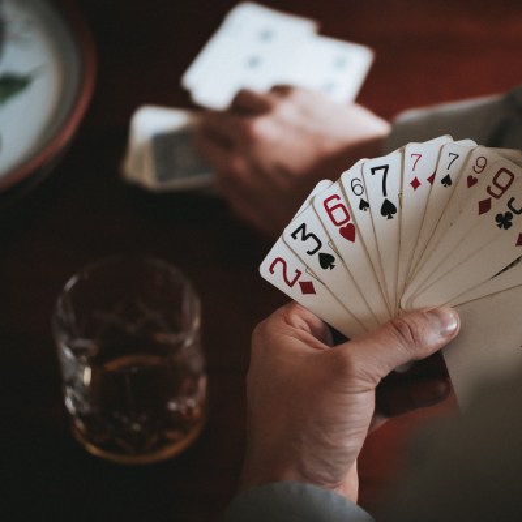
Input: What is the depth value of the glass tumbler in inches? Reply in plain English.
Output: 23.7 inches, roughly.
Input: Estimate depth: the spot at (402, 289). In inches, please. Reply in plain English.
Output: I'd estimate 17.2 inches.
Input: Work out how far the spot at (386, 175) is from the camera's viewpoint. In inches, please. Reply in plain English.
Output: 16.9 inches from the camera.
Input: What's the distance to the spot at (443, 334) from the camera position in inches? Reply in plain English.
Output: Depth: 16.8 inches.
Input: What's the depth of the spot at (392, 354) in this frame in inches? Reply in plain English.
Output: It's roughly 16.7 inches from the lens.
